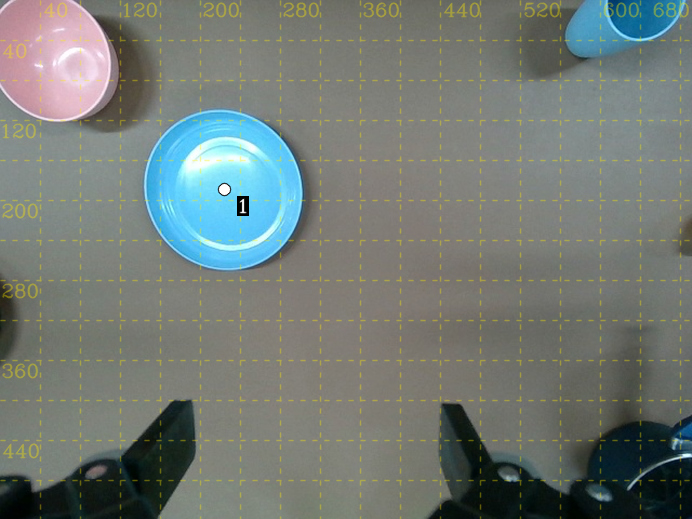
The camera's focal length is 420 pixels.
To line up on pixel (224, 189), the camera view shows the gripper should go up.
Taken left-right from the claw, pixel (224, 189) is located 0.15 metres left.
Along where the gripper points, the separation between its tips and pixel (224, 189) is 0.39 metres.
